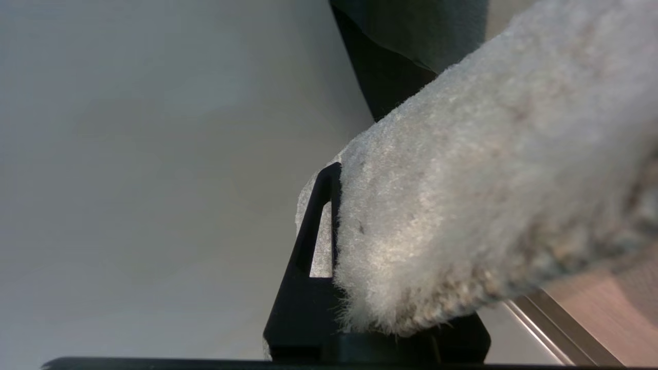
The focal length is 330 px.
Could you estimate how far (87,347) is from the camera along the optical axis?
24.6 centimetres
